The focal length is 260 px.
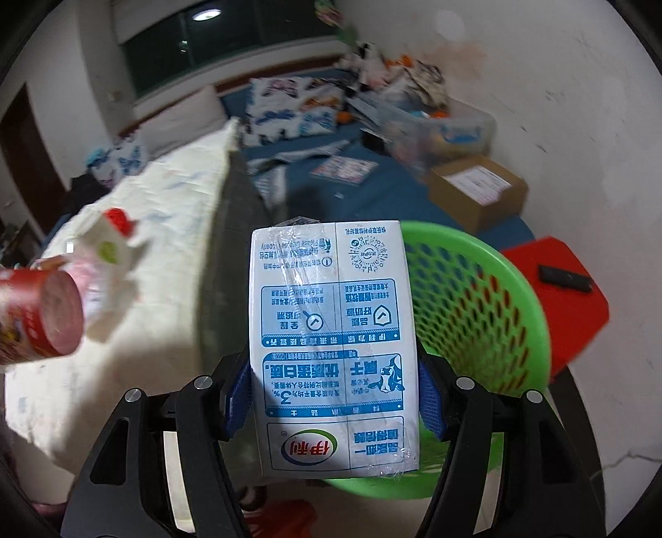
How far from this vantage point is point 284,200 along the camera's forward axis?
0.85 metres

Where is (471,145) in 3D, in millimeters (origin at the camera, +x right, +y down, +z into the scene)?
(452, -397, 677)

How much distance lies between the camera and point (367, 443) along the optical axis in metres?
0.07

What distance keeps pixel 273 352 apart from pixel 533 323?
0.23 metres

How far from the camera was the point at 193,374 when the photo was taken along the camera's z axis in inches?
6.28

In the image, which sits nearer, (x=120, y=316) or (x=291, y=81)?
(x=120, y=316)

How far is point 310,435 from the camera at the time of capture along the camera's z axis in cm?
7.7

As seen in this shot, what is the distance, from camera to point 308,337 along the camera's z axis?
0.289ft

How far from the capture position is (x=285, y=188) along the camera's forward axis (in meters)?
0.90

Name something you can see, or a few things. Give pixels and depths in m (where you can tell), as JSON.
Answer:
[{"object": "black remote", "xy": [565, 277]}, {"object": "cream quilt", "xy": [157, 232], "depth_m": 0.293}, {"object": "green mesh basket", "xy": [476, 315]}, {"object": "red stool", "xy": [567, 298]}]

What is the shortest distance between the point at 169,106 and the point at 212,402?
2.63 meters

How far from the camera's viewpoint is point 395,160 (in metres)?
0.92

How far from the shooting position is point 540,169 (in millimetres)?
513

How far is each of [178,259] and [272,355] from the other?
0.720 ft

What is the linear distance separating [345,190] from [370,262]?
0.77 metres

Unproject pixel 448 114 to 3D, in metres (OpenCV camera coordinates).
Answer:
(0.470, -0.623, 0.828)

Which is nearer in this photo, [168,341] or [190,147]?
[168,341]

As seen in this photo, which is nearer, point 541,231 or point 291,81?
point 541,231
